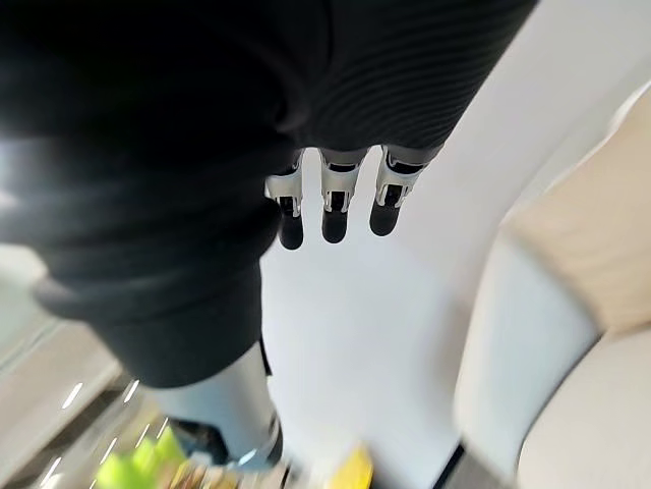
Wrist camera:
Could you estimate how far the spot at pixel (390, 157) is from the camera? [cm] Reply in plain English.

The spot at pixel (390, 157) sits 12.0 centimeters from the camera.

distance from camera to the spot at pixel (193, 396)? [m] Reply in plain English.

The distance from the camera to the spot at pixel (193, 396) is 0.068 meters.

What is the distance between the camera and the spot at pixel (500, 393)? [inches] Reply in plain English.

In this image, the depth of the spot at pixel (500, 393) is roughly 26.7 inches.

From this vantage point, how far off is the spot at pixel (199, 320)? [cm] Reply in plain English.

The z-distance from the camera to the spot at pixel (199, 320) is 6.3 centimeters.

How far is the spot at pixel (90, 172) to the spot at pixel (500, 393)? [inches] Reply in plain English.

The Euclidean distance from the spot at pixel (90, 172) to the spot at pixel (500, 393) measures 32.8 inches.

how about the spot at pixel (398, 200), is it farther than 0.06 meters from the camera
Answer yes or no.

Yes

